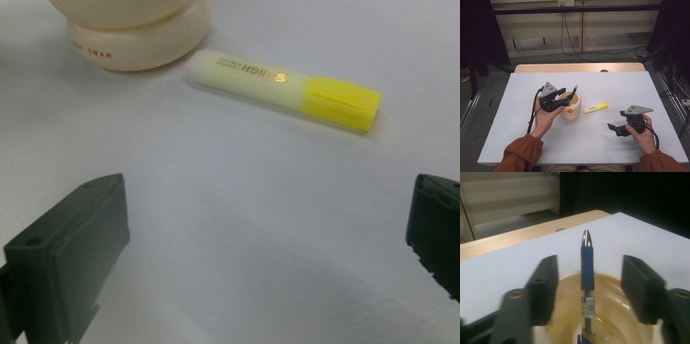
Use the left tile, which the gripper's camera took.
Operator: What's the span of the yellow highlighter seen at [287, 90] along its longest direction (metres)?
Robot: Approximately 0.117 m.
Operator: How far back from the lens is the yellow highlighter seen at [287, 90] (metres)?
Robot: It's roughly 0.182 m from the lens.
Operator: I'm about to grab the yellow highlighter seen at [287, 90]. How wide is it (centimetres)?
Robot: About 2.2 cm across.
